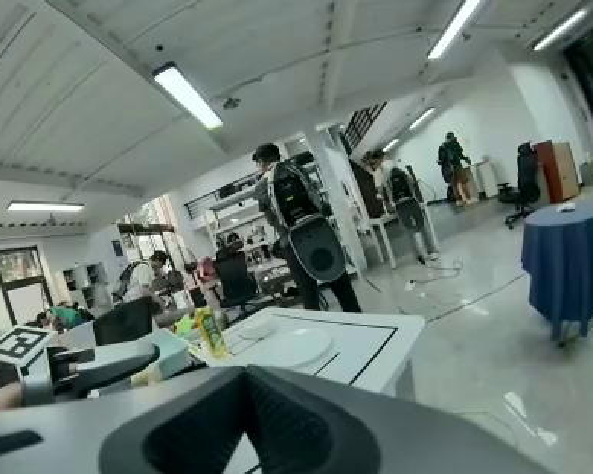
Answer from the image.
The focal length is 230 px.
<question>At what distance from the camera does pixel (249, 209) appear?</question>
<answer>378 cm.</answer>
<question>How far does the camera sit from pixel (223, 154)?</question>
<answer>375 cm.</answer>
<question>How far away from the viewer does pixel (163, 139) sit?</question>
<answer>277 cm.</answer>
<question>How far away from the viewer does pixel (238, 349) sit?</question>
<answer>55 cm.</answer>
<question>What is the distance between the camera and pixel (127, 192)?</question>
<answer>348 cm.</answer>
